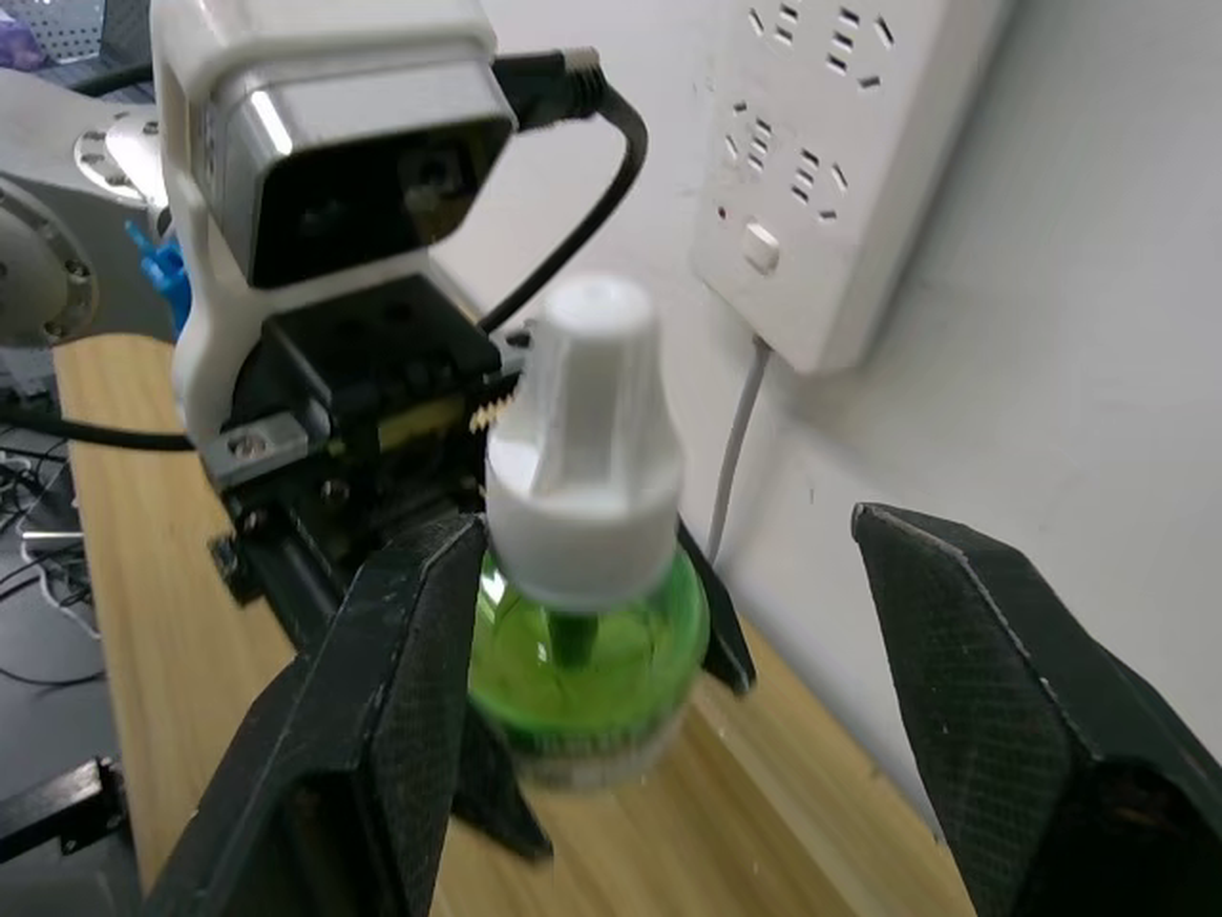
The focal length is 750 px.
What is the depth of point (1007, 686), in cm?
6.7
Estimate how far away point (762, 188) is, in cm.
25.1
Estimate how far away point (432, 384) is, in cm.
14.2
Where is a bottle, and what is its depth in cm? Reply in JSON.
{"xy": [592, 619], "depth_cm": 11.7}
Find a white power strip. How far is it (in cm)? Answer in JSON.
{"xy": [842, 94], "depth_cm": 21.2}
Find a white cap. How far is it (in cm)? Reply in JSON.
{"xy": [583, 449], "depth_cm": 9.4}
